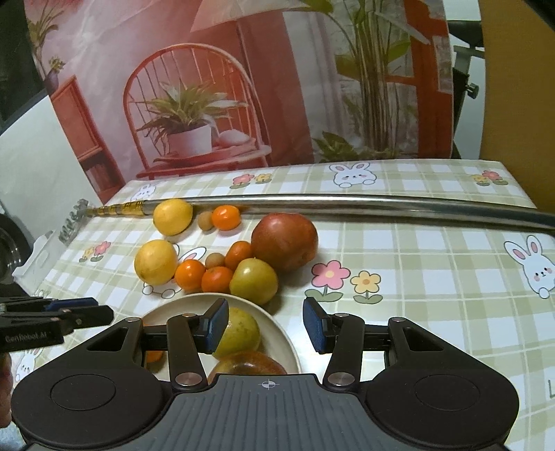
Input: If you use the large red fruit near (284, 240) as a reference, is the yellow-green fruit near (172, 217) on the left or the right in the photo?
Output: Left
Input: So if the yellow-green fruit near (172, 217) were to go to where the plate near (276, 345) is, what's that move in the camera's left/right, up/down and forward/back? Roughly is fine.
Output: 146 mm to the right, 126 mm down, 155 mm back
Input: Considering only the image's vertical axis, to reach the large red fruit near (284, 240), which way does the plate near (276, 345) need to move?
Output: Up
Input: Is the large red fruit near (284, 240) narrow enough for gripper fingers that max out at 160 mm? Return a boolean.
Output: True
